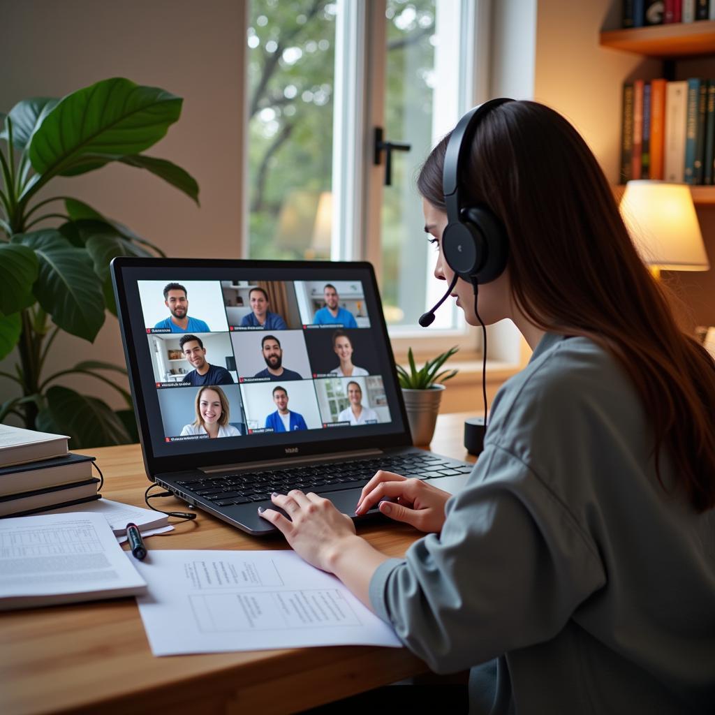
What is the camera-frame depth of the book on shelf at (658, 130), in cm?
278.9
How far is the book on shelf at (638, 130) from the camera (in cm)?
282.8
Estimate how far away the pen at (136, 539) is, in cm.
81.3
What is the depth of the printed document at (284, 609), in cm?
69.9
